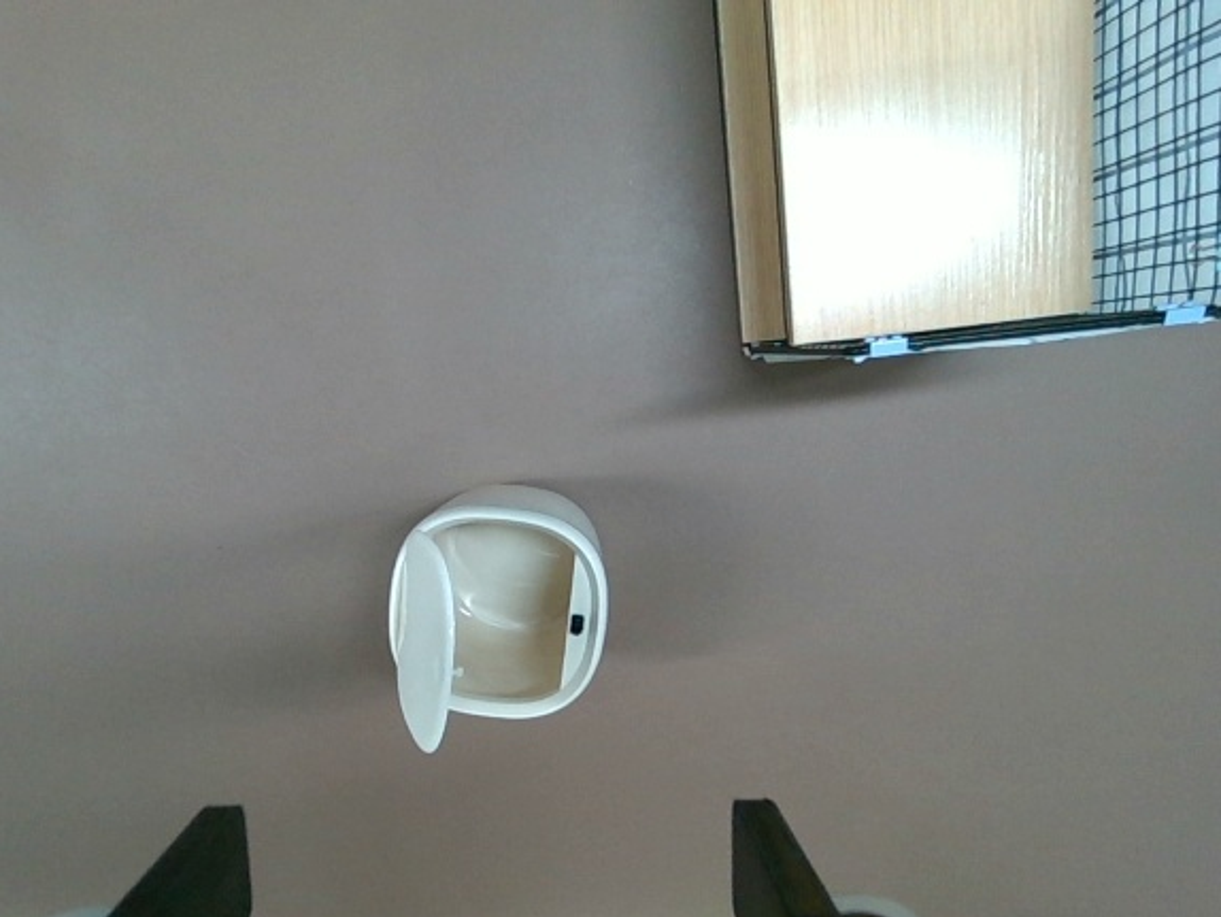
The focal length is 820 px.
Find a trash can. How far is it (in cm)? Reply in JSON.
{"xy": [500, 575], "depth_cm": 59.5}
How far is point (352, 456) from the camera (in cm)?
62.1
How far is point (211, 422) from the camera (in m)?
0.62
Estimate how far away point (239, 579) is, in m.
0.65
